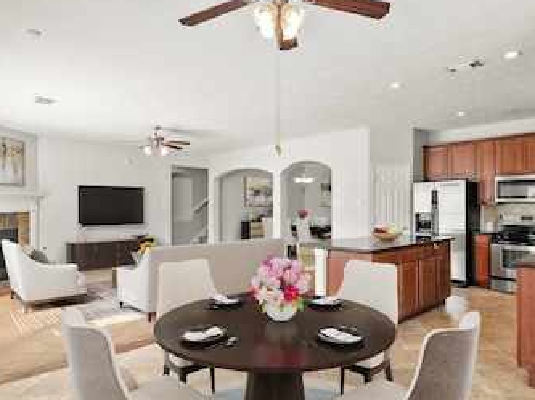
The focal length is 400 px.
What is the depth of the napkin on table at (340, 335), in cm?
169.5
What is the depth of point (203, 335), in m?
1.71
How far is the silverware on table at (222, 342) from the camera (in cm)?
166.9
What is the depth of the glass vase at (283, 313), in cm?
194.4
